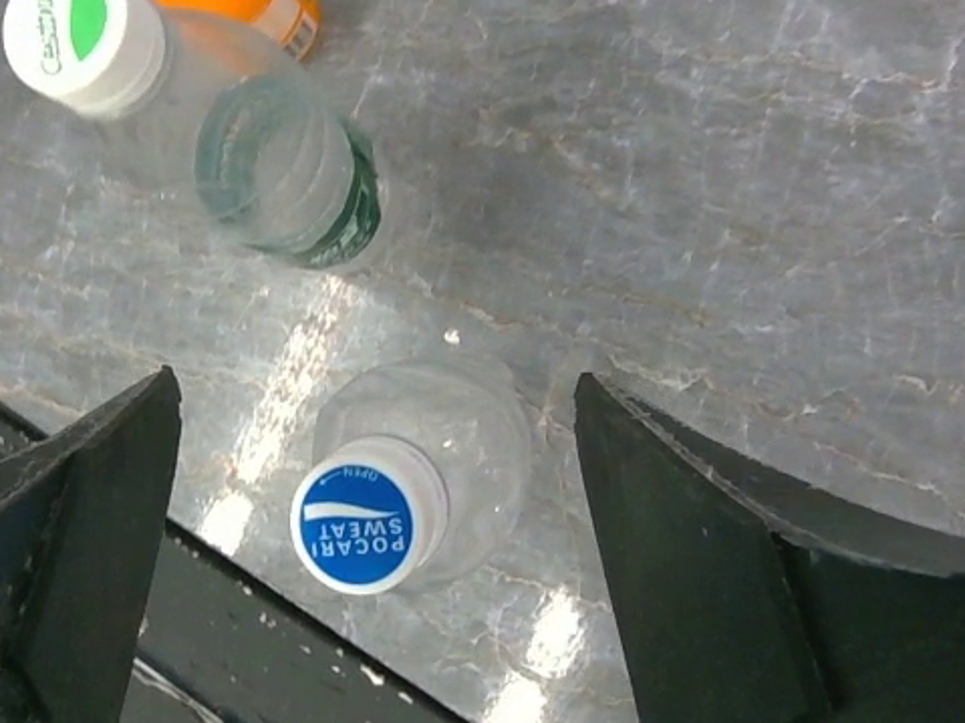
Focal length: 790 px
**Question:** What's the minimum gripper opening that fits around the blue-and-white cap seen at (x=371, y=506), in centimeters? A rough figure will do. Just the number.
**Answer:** 3

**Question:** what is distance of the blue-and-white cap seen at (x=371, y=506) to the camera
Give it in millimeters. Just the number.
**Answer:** 161

